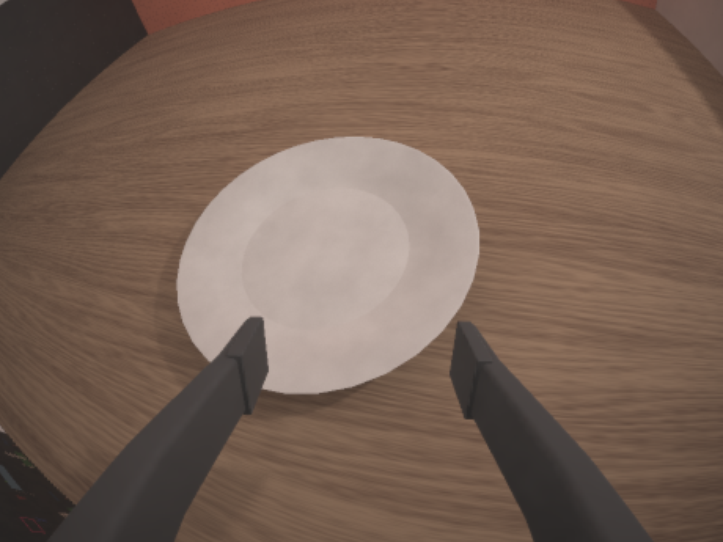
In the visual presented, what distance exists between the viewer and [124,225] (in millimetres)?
376

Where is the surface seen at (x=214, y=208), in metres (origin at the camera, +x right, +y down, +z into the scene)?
(-0.137, -0.059, 0.323)

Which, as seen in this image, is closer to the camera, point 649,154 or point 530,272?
point 530,272

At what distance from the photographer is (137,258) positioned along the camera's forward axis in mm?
339

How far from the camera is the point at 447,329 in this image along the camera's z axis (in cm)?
24.5

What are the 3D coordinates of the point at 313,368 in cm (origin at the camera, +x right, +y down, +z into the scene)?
(-3.0, 6.2, 22.8)

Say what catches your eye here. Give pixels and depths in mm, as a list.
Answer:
- plate [330,261]: 287 mm

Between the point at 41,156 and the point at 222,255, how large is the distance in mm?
759

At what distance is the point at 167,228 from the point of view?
354mm

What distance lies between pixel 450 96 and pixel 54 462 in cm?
57.2

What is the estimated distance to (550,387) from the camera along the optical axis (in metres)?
0.209

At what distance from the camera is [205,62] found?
2.082ft

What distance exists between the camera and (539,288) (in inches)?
9.76

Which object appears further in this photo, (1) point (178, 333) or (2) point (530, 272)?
(1) point (178, 333)

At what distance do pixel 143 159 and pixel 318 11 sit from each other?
0.531 meters

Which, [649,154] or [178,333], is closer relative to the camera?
[178,333]

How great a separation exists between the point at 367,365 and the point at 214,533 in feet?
0.513

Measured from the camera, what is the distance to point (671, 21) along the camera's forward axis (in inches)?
20.45
